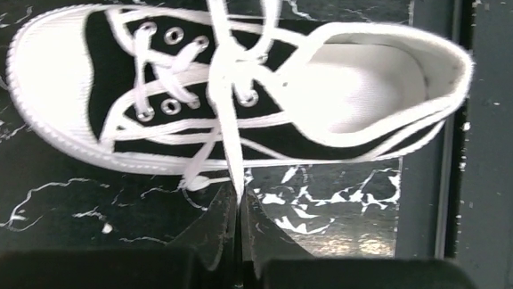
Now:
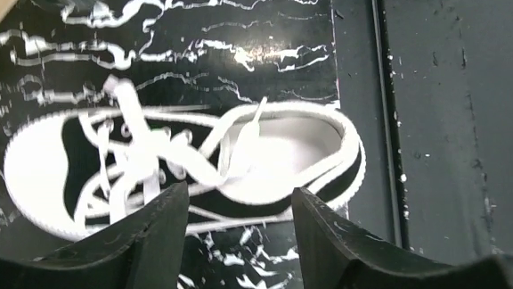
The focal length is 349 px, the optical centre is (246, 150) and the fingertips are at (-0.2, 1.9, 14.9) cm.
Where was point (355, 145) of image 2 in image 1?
[465, 89]
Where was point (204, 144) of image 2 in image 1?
[282, 65]
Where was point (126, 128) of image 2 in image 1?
[173, 34]
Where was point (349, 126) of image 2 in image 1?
[465, 64]
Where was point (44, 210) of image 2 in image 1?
[61, 126]
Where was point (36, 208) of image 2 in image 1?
[53, 122]
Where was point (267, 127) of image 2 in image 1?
[338, 52]
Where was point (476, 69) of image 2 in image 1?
out of view
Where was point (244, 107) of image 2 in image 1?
[335, 25]
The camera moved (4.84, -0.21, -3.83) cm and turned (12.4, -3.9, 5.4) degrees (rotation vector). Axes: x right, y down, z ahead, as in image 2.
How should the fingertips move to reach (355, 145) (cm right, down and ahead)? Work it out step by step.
Same point in image 1: (465, 89)
Lens distortion: small
Without the rotation = (465, 89) rotated by (-12.4, 3.9, -5.4) degrees = (491, 142)
Disparity in x = 491 - 355 = 136 px
Pixels from centre = 491 - 246 = 245 px
Depth = (focal length × move right - pixels from centre × move ahead) / disparity = (349 × 4.84 - 245 × (-3.83)) / 136 = (1689.16 - (-938.35)) / 136 = 2627.51 / 136 = 19.3 cm
Right of the camera = (x - centre x) × depth / focal length = (355 - 246) × 19.3 / 349 = 6.0 cm
Down from the camera = (y - centre y) × depth / focal length = (145 - 150) × 19.3 / 349 = -0.3 cm
From the fingertips = (right, down, depth) - fingertips = (6.0, -0.3, 19.3) - (-0.2, 1.9, 14.9) = (6.2, -2.2, 4.4) cm
Would closing now pinch that exact spot? no
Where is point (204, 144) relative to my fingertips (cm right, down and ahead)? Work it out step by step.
Same point in image 1: (282, 65)
Lens distortion: small
Without the rotation = (282, 65) rotated by (-12.4, 3.9, -5.4) degrees = (300, 138)
Disparity in x = 300 - 204 = 96 px
Pixels from centre = 300 - 246 = 54 px
Depth = (focal length × move right - pixels from centre × move ahead) / disparity = (349 × 4.84 - 54 × (-3.83)) / 96 = (1689.16 - (-206.82)) / 96 = 1895.98 / 96 = 19.7 cm
Right of the camera = (x - centre x) × depth / focal length = (204 - 246) × 19.7 / 349 = -2.4 cm
Down from the camera = (y - centre y) × depth / focal length = (144 - 150) × 19.7 / 349 = -0.3 cm
From the fingertips = (right, down, depth) - fingertips = (-2.4, -0.3, 19.7) - (-0.2, 1.9, 14.9) = (-2.2, -2.2, 4.8) cm
Would closing now pinch that exact spot? no
